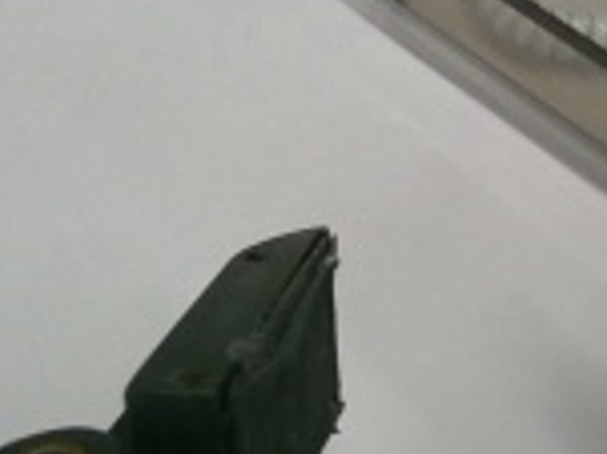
how far apart the point at (263, 447) and the point at (279, 34)
In meters, please.

about 0.146 m

Is it the case that the point at (279, 34) is closer to the camera than the point at (263, 447)? Write 1 for yes and 0 for no.

0

I want to know how far the point at (203, 439) is from the camera. In meters, please.

about 0.071 m

Could you tell me how far apart the point at (34, 367) and the point at (146, 166) really are, in meters?

about 0.046 m

I want to know how far the point at (114, 303) is from the camera. In meters, please.

about 0.183 m

